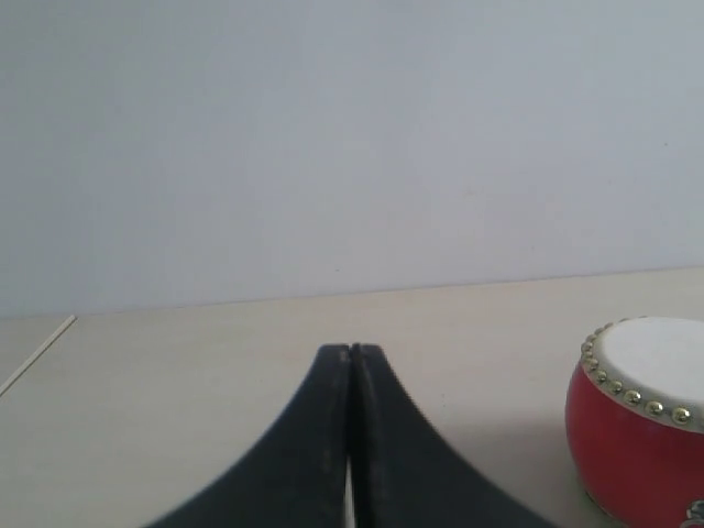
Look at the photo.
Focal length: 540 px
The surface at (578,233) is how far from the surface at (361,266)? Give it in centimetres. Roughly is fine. 28
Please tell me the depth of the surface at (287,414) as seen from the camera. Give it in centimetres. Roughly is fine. 9
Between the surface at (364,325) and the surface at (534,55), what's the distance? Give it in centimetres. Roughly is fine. 36
